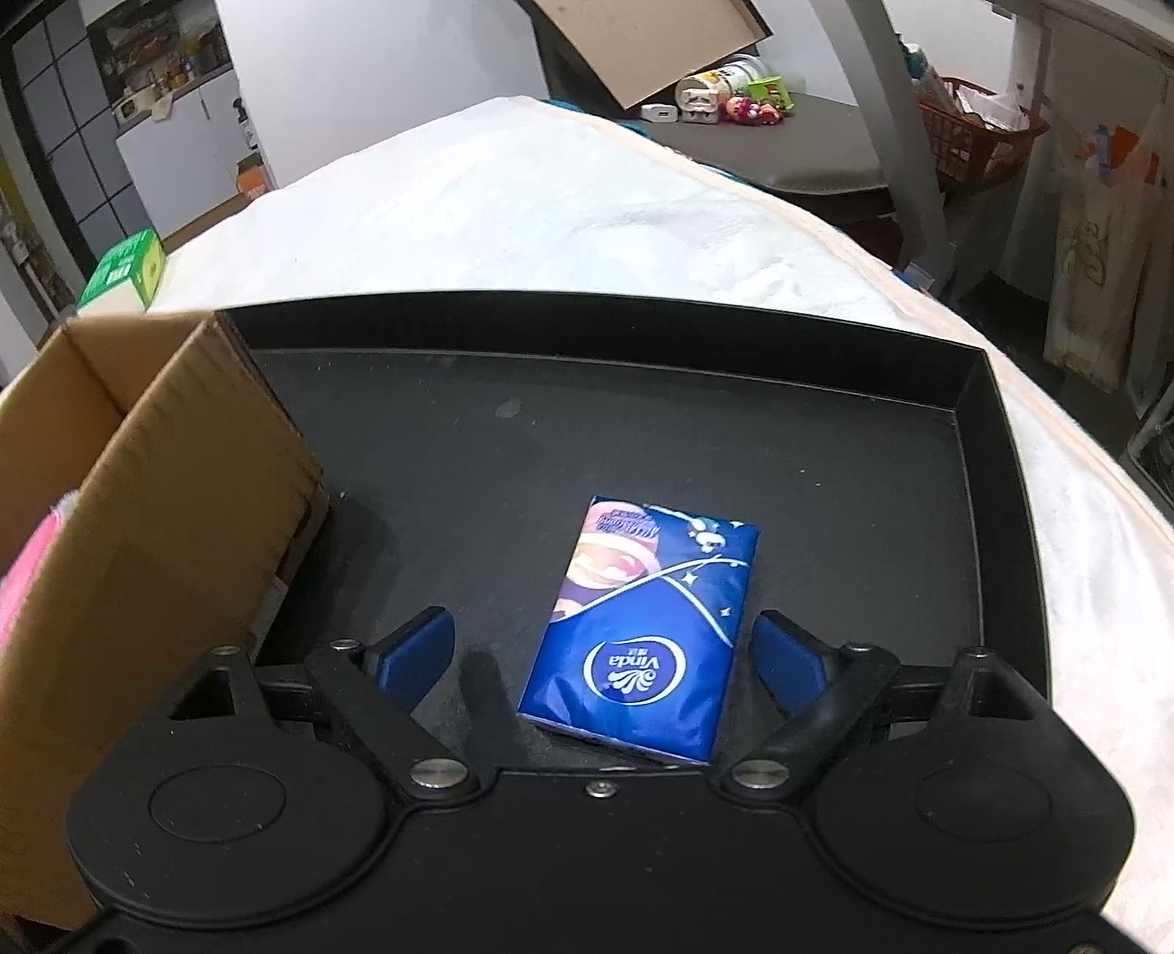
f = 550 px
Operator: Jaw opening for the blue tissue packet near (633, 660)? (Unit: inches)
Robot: 1.8 in
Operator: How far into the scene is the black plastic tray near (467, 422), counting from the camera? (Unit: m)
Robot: 0.203 m
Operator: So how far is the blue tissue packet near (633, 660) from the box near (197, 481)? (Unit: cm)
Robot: 12.1 cm
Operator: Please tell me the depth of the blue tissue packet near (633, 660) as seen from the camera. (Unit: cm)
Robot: 12.1 cm
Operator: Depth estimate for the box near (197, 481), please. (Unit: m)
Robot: 0.116 m
